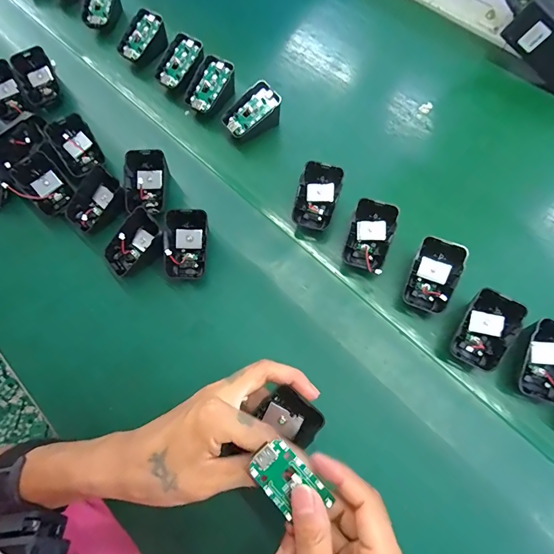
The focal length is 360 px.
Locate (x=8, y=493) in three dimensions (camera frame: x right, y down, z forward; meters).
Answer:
(-0.189, 0.153, 0.251)

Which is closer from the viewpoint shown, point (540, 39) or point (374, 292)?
point (374, 292)

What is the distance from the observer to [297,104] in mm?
461

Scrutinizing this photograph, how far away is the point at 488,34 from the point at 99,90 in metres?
0.538

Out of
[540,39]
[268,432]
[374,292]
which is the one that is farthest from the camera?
[540,39]

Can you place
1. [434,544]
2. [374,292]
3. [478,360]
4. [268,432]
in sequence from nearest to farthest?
[268,432] < [434,544] < [478,360] < [374,292]

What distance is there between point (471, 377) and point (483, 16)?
0.492 meters

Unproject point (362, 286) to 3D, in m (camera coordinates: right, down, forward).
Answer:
(0.092, 0.010, 0.380)

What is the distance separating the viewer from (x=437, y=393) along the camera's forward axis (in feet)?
1.057

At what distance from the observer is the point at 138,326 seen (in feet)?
1.298

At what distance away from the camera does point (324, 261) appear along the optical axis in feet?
1.278

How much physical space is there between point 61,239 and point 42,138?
114 millimetres

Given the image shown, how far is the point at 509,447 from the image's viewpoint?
1.002ft

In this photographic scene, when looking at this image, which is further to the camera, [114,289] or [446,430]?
[114,289]

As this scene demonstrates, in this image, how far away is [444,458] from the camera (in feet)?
1.005

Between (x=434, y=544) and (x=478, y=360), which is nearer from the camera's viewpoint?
(x=434, y=544)

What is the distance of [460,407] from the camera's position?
0.317 meters

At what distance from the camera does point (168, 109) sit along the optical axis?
1.538 feet

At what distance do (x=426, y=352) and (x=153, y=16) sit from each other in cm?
54.3

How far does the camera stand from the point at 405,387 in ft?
1.071

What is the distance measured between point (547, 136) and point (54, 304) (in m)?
0.630

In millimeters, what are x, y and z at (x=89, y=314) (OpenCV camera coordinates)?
(-202, 40, 385)

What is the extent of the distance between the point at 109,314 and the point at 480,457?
0.383 meters
